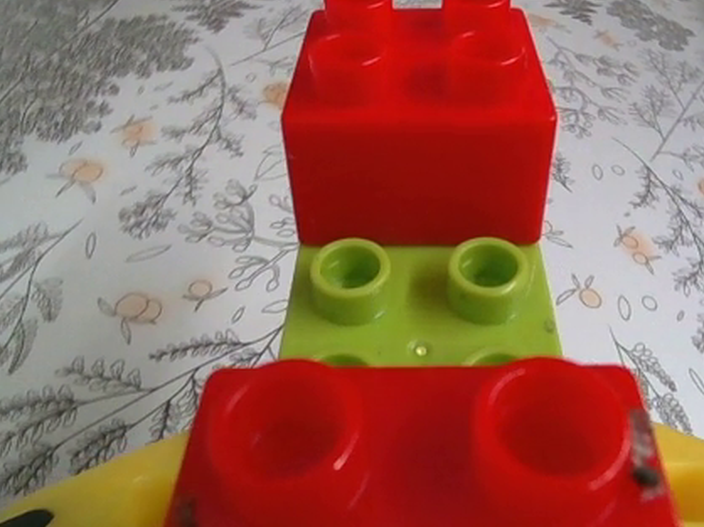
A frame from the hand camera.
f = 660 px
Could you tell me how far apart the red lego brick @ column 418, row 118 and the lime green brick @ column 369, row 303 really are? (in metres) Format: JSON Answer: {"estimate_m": 0.022}
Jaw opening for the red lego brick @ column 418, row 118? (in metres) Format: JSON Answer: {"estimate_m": 0.031}
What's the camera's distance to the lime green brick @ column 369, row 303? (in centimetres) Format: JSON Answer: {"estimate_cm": 7.4}
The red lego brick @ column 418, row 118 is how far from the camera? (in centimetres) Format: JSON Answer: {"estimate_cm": 7.4}
